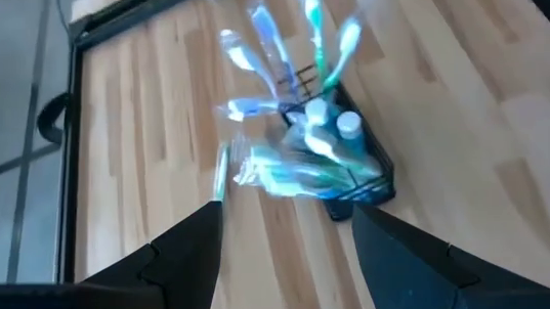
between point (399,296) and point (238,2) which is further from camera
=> point (238,2)
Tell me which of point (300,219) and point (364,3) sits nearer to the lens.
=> point (300,219)
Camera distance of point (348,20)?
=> 20.4 inches
